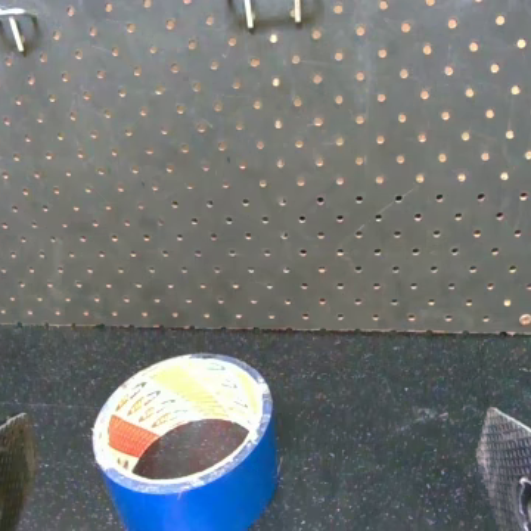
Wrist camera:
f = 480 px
For the tape roll, what's the left/right correction for the gripper, in cm?
Answer:
About 4.8 cm to the left, I think.
How far in the gripper's pointing direction does the pegboard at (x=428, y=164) lie beyond the fingertips, in cm?
Answer:
Approximately 22.7 cm.
Which side of the fingers is the pegboard on, and how far over, in cm?
Answer:
From here, 10.3 cm to the right.
If the hand keeps moving straight where it points, how far until the fingertips are level with the tape roll, in cm?
Answer:
Looks like 13.5 cm.
